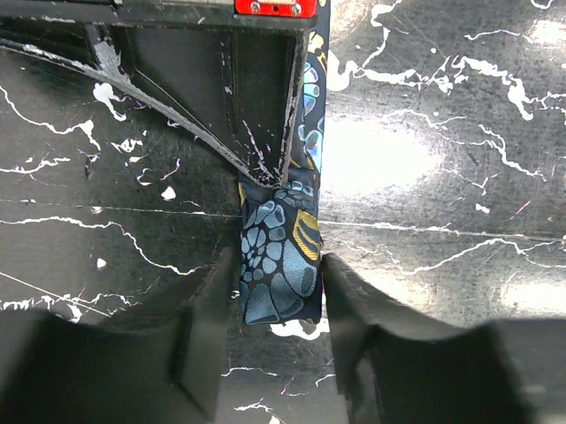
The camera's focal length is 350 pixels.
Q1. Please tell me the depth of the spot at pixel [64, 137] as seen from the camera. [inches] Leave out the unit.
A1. 6.4

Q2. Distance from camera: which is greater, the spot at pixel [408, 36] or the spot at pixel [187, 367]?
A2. spot at pixel [408, 36]

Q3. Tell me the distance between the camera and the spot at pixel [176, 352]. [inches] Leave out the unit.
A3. 2.6

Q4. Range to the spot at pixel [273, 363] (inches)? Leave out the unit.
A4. 7.3

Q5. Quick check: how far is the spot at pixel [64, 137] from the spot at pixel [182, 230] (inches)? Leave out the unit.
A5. 2.8

